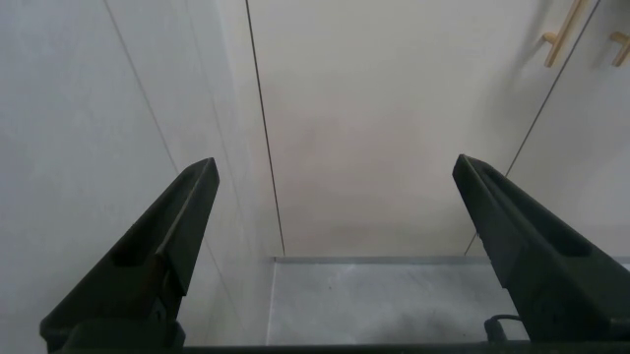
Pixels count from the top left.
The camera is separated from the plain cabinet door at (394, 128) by 0.472 m.
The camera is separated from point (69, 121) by 0.141 m.
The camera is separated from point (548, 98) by 0.439 m.
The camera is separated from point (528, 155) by 0.511 m.
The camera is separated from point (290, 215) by 0.612 m.
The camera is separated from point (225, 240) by 0.382 m.
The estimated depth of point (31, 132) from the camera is 0.126 m.
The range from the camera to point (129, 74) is 0.180 m.
